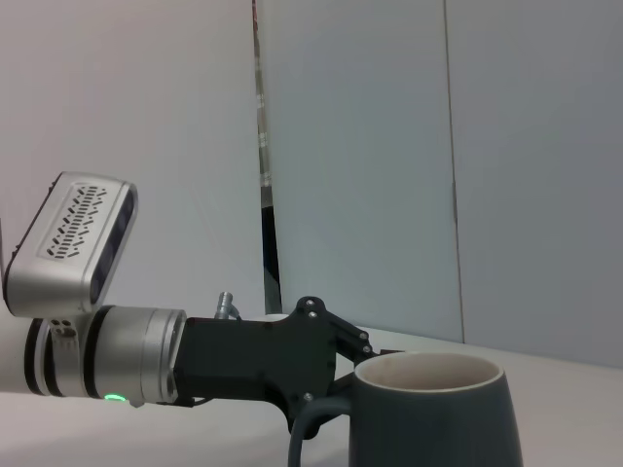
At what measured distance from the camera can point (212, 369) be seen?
355mm

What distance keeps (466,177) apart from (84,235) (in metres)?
0.491

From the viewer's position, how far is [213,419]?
514 millimetres

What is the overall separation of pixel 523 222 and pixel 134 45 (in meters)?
0.585

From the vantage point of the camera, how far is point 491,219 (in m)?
0.683

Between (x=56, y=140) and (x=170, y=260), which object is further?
(x=170, y=260)

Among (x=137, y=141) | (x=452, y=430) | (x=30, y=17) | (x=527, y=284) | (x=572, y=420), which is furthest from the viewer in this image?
(x=137, y=141)

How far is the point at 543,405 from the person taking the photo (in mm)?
498

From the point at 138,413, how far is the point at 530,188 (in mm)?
458

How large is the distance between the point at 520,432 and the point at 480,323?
10.76 inches

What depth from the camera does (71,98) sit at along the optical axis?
794 mm

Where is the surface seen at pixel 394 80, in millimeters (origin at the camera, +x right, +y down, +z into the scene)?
(101, -204, 779)

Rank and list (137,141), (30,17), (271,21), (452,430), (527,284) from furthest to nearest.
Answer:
(271,21), (137,141), (30,17), (527,284), (452,430)

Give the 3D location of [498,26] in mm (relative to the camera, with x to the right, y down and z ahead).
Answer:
(198, -228, 651)

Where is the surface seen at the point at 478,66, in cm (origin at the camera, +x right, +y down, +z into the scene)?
(18.3, -19.2, 67.7)

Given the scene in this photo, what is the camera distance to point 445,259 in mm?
741

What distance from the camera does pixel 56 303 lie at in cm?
30.9

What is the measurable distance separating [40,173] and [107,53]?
0.192 m

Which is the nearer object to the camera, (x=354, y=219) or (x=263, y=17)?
(x=354, y=219)

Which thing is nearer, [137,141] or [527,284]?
[527,284]

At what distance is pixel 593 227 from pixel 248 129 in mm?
576

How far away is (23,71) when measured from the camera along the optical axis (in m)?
0.755

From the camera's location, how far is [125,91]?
2.761ft
